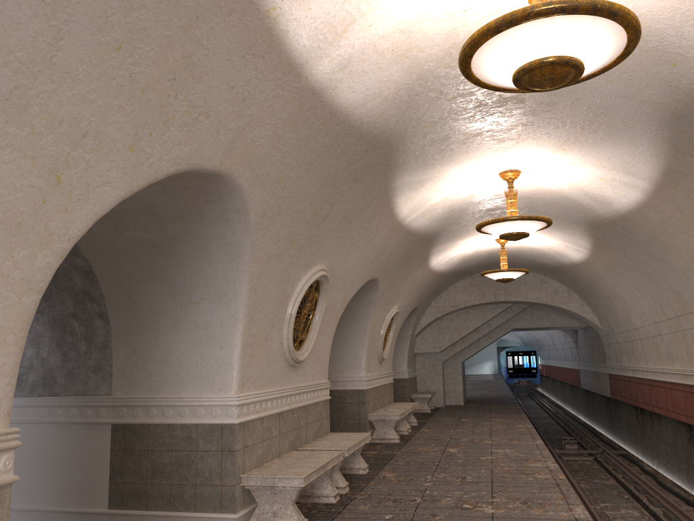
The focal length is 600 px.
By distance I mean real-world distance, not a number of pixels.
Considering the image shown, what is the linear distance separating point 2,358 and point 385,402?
11.0 meters

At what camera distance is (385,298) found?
456 inches

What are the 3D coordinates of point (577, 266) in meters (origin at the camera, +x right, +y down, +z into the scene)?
(5.29, 0.15, 13.83)

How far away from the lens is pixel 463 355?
19705 millimetres

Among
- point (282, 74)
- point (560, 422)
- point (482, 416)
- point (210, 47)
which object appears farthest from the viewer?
point (560, 422)

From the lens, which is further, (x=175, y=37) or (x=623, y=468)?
(x=623, y=468)

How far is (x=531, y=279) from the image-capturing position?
17.2 m

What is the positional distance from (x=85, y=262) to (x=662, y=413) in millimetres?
11236

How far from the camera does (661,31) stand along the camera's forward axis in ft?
14.6

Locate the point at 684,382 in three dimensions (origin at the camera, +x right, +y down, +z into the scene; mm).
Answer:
(5845, 2121, 10419)

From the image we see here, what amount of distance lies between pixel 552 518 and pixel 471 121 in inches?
157

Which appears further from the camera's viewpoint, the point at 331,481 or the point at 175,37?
the point at 331,481

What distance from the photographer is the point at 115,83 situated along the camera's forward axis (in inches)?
117

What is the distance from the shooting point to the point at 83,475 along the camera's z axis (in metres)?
5.75

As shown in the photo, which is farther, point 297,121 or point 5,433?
point 297,121

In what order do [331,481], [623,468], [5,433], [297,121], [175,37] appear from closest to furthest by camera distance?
[5,433], [175,37], [297,121], [331,481], [623,468]

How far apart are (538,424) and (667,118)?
20075 mm

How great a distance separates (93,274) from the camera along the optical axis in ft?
18.7

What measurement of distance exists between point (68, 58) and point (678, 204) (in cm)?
704

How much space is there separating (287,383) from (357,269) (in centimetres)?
237

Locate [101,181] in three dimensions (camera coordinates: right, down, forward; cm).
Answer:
(-132, -42, 323)

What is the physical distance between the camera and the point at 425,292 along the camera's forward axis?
605 inches

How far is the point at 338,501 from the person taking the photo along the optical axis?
6.56 meters
